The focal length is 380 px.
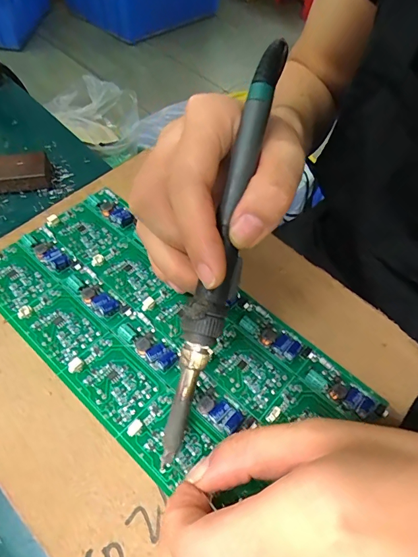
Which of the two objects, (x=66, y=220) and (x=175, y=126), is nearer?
(x=175, y=126)

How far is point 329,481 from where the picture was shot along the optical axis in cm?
11.2

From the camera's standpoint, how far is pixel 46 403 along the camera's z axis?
20.0cm

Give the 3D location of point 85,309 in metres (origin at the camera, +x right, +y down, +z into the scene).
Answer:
(-0.070, 0.018, 0.217)

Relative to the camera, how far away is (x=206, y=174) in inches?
6.37

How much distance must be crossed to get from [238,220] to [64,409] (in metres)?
0.133

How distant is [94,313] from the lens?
0.216 metres

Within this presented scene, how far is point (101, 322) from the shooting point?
212mm

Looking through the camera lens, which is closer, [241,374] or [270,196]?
[270,196]

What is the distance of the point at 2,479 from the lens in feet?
0.588

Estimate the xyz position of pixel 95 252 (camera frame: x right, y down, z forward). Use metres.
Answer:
(-0.071, -0.016, 0.240)

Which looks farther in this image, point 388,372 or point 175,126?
point 388,372

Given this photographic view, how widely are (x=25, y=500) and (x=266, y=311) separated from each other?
5.89 inches

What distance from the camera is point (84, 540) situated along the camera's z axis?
168 millimetres

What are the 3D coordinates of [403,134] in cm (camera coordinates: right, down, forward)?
(12.0, -8.9, 23.7)

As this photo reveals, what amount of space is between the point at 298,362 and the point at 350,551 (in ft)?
0.360

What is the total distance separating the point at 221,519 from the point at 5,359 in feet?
0.502

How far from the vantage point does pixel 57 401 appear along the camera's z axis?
20.1 cm

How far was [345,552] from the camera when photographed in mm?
102

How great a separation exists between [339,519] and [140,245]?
18.6cm

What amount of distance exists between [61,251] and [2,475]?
0.402 ft

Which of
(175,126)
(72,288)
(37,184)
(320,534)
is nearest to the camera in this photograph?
(320,534)

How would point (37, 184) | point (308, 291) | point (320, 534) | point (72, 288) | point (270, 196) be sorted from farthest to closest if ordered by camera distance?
point (37, 184), point (308, 291), point (72, 288), point (270, 196), point (320, 534)
